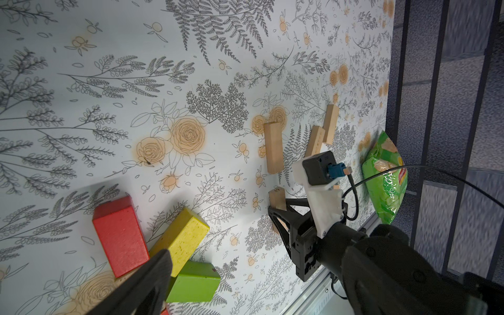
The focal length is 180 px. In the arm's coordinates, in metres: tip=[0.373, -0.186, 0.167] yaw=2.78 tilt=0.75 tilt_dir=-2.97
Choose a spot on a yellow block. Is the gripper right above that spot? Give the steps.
Yellow block: pixel (184, 234)
Spot straight below the gripper: (177, 190)
Offset right in the image: about -0.002 m
Offset up in the image: about -0.039 m
Image right, in the arm's axes = (cos(yaw), sin(yaw)) = (cos(2.78), sin(2.78)) = (-0.935, 0.354)
Image up, in the arm's axes = (-sin(yaw), cos(yaw)) = (-0.354, -0.935)
Move = offset right * image right + offset up * image up = -0.002 * (-0.935, 0.354) + (-0.039) * (-0.354, -0.935) = (0.016, 0.036) m
Target = tip + move = (0.373, -0.186) + (0.016, 0.036) = (0.389, -0.150) m
Length of the move = sqrt(0.016^2 + 0.036^2) = 0.039 m
Lined up (within 0.02 m)? 0.039 >= 0.02, so no
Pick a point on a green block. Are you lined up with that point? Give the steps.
Green block: pixel (193, 287)
Spot straight below the gripper: (177, 190)
Offset right in the image: about 0.006 m
Offset up in the image: about -0.105 m
Image right, in the arm's axes = (cos(yaw), sin(yaw)) = (cos(2.78), sin(2.78)) = (-0.935, 0.354)
Image up, in the arm's axes = (-sin(yaw), cos(yaw)) = (-0.354, -0.935)
Move = offset right * image right + offset up * image up = 0.006 * (-0.935, 0.354) + (-0.105) * (-0.354, -0.935) = (0.032, 0.100) m
Target = tip + move = (0.373, -0.186) + (0.032, 0.100) = (0.405, -0.086) m
Length of the move = sqrt(0.032^2 + 0.100^2) = 0.105 m
Lined up (within 0.02 m)? 0.105 >= 0.02, so no
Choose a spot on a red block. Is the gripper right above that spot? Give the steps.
Red block: pixel (114, 217)
Spot straight below the gripper: (177, 190)
Offset right in the image: about -0.059 m
Offset up in the image: about -0.005 m
Image right, in the arm's axes = (cos(yaw), sin(yaw)) = (cos(2.78), sin(2.78)) = (-0.935, 0.354)
Image up, in the arm's axes = (-sin(yaw), cos(yaw)) = (-0.354, -0.935)
Move = offset right * image right + offset up * image up = -0.059 * (-0.935, 0.354) + (-0.005) * (-0.354, -0.935) = (0.057, -0.016) m
Target = tip + move = (0.373, -0.186) + (0.057, -0.016) = (0.430, -0.202) m
Length of the move = sqrt(0.057^2 + (-0.016)^2) = 0.059 m
Lined up (within 0.02 m)? 0.059 >= 0.02, so no
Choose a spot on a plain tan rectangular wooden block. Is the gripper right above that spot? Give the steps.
Plain tan rectangular wooden block: pixel (272, 127)
Spot straight below the gripper: (177, 190)
Offset right in the image: about 0.133 m
Offset up in the image: about 0.070 m
Image right, in the arm's axes = (cos(yaw), sin(yaw)) = (cos(2.78), sin(2.78)) = (-0.935, 0.354)
Image up, in the arm's axes = (-sin(yaw), cos(yaw)) = (-0.354, -0.935)
Move = offset right * image right + offset up * image up = 0.133 * (-0.935, 0.354) + 0.070 * (-0.354, -0.935) = (-0.149, -0.018) m
Target = tip + move = (0.373, -0.186) + (-0.149, -0.018) = (0.224, -0.204) m
Length of the move = sqrt((-0.149)^2 + (-0.018)^2) = 0.150 m
Lined up (within 0.02 m)? 0.150 >= 0.02, so no
